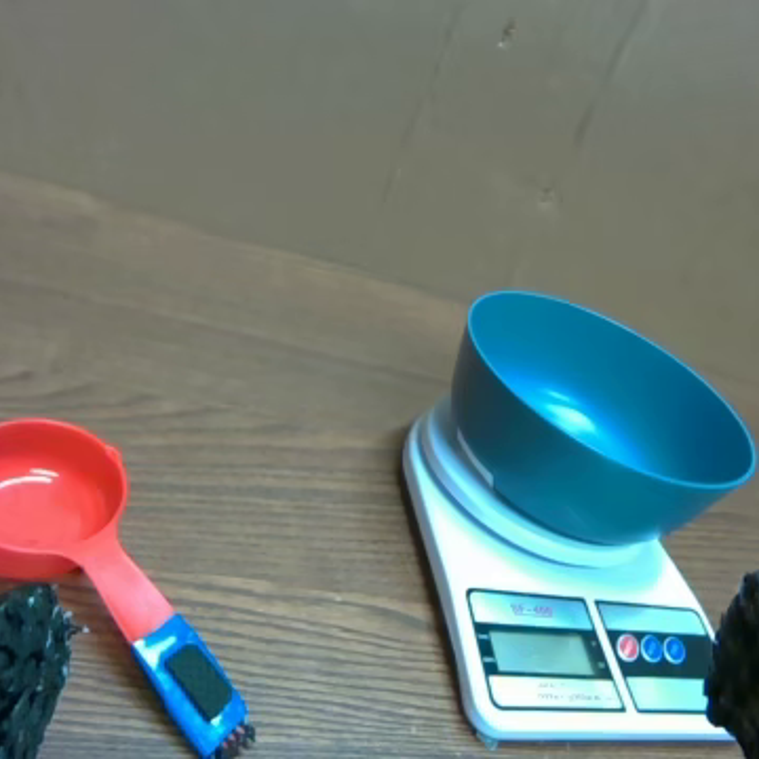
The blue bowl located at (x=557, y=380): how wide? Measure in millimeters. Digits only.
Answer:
136
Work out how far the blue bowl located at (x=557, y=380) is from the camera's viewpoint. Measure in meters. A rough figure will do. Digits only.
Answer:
0.45
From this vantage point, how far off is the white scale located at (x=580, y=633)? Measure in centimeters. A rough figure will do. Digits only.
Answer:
32
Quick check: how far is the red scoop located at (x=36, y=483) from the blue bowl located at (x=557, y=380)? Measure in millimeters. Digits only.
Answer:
305
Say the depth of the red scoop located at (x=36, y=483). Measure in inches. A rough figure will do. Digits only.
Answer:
11
